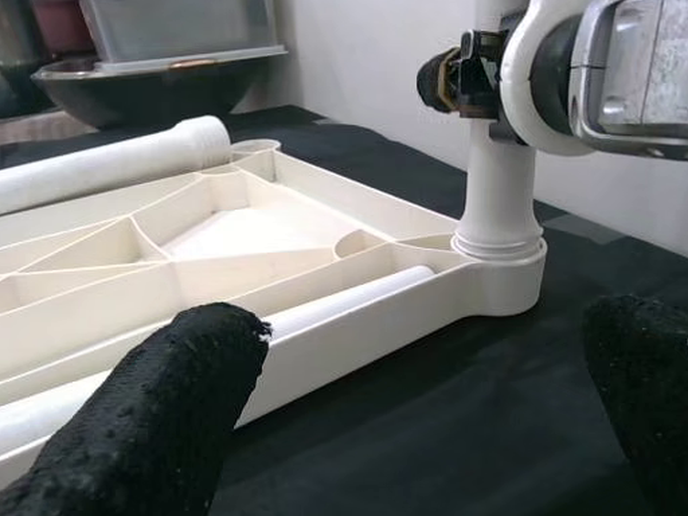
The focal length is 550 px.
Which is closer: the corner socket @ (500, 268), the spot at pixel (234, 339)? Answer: The spot at pixel (234, 339).
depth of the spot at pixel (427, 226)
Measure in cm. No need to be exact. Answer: 36 cm.
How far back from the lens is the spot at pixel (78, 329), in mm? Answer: 296 mm.
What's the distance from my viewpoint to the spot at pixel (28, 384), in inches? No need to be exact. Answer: 9 in.
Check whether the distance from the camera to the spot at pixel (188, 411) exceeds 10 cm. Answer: No.
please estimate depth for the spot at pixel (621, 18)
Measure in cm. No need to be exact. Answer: 18 cm.
